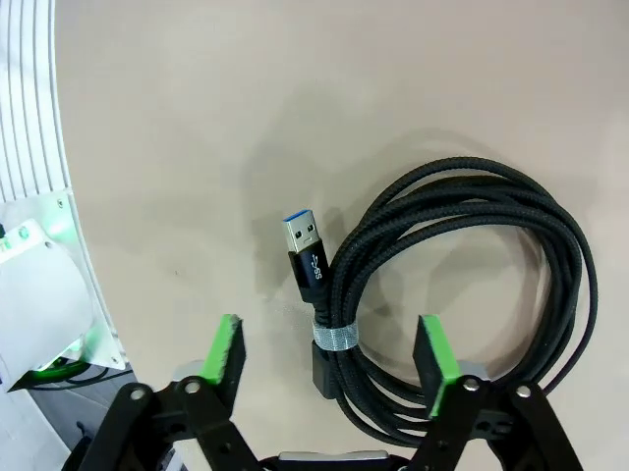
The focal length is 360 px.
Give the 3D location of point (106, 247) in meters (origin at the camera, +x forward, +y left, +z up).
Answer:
(0.170, 0.114, -0.003)

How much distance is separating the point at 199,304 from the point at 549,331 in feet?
0.573

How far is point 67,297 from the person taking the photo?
1.071 feet

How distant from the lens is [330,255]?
0.502 ft

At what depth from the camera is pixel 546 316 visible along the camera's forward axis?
14.1cm

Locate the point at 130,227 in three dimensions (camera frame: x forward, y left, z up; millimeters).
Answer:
(163, 94, 8)

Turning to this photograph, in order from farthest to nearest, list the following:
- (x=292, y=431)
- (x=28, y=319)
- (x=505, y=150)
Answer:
(x=28, y=319) > (x=292, y=431) > (x=505, y=150)

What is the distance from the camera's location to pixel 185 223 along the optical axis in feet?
0.519

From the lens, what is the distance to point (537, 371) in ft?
0.466

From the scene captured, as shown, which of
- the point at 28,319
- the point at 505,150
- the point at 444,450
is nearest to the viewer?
the point at 444,450

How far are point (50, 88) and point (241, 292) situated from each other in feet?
1.126

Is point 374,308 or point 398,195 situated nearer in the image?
point 398,195

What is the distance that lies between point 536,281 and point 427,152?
0.082 metres

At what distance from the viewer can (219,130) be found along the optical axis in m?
0.140

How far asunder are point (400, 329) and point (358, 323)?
21 millimetres

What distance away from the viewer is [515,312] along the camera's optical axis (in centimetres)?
15.2

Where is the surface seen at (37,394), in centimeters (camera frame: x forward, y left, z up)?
(216.9, 239.5, -131.9)

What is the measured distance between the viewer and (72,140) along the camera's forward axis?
150 mm

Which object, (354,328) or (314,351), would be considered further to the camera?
(314,351)

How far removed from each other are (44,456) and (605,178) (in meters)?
3.950

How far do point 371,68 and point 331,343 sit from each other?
0.108 m

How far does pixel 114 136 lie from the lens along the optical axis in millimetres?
146

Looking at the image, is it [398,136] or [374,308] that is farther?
[374,308]
